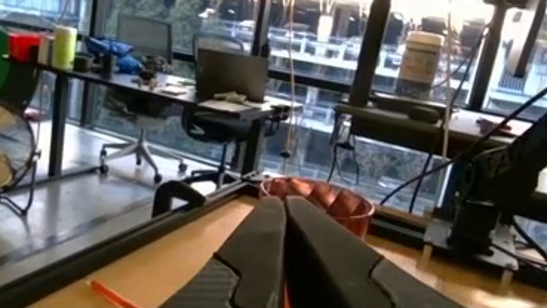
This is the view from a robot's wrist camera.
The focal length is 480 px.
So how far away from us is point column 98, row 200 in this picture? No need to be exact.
Around 280 centimetres
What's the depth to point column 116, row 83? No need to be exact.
Around 231 centimetres
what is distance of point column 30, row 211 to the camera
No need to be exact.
Around 248 centimetres
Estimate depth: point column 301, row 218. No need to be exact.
Around 9 centimetres
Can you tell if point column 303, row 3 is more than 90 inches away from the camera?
Yes
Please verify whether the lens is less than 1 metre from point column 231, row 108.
No
